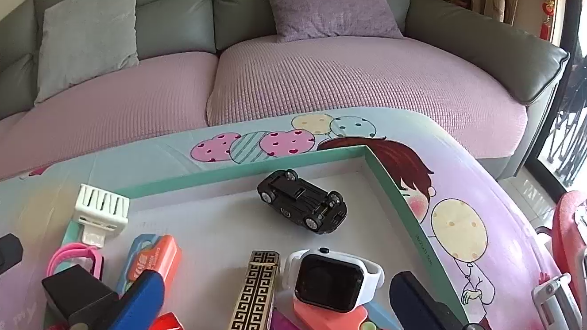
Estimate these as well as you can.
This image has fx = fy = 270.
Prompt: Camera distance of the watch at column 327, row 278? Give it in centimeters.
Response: Maybe 14.3 centimeters.

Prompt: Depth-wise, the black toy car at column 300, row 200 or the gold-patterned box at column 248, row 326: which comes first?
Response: The gold-patterned box is nearer the lens.

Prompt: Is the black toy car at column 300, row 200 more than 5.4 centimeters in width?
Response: Nope.

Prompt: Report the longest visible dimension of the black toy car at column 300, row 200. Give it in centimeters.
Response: Probably 7.3 centimeters.

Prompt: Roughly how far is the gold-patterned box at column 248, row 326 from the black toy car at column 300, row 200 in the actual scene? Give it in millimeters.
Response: They're about 108 millimeters apart.

